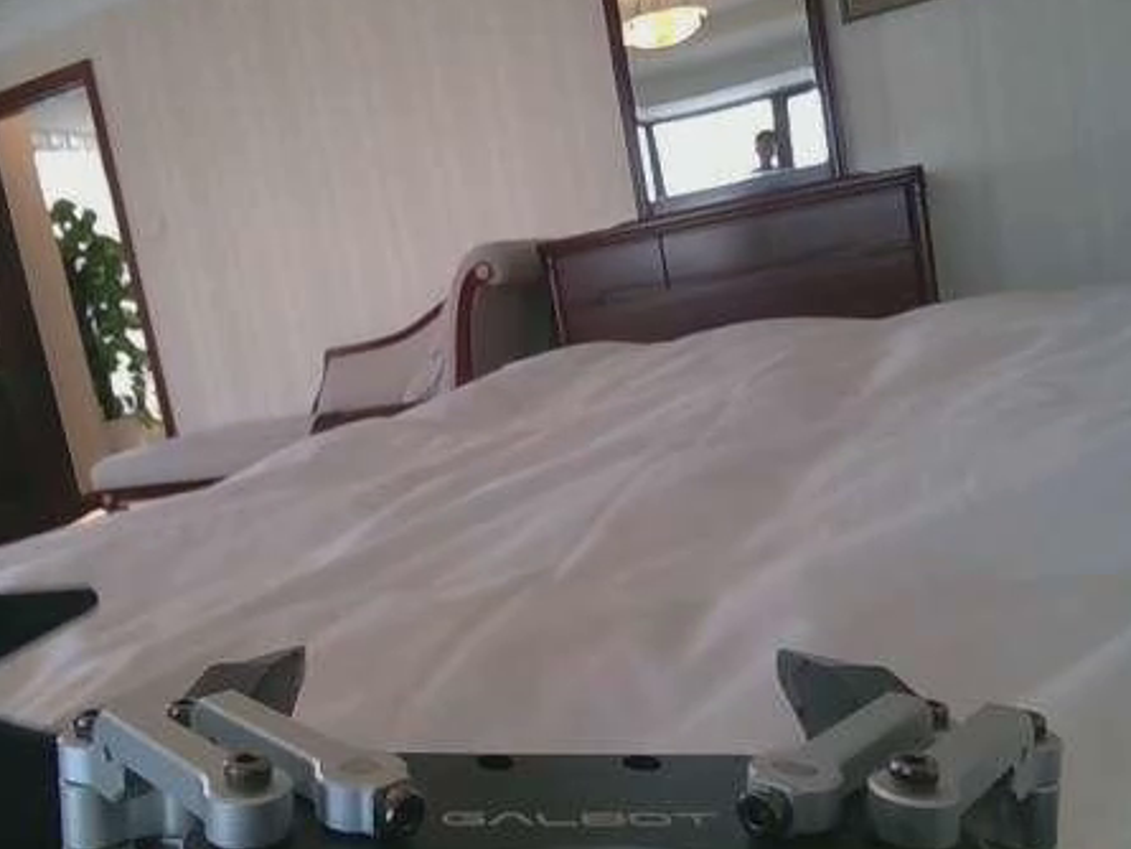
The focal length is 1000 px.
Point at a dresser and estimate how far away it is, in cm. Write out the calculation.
Position in the image: (839, 247)
Edges: (552, 289), (930, 238)
Size in the image = √((930 - 552)² + (289 - 238)²) = 381 px
Physical size ≈ 112.5 cm
Depth = focal length × physical size / size in the image = 1000 × 112.5 / 381 = 295.3 cm
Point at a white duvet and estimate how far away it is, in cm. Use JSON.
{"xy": [1048, 502], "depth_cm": 44.2}
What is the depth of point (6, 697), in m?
0.46
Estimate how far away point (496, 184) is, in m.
3.73
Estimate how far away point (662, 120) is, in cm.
341.1
